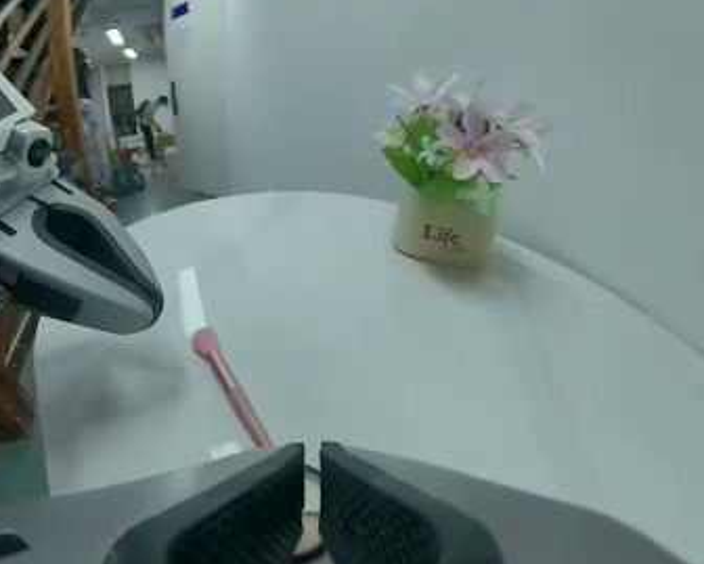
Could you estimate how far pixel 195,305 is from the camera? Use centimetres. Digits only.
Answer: 26.3
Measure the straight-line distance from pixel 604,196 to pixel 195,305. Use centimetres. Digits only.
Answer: 47.7
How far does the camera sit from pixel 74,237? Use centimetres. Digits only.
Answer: 15.6
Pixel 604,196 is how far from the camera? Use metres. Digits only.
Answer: 0.340
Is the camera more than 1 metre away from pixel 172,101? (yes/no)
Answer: yes
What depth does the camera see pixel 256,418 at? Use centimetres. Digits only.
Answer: 17.6
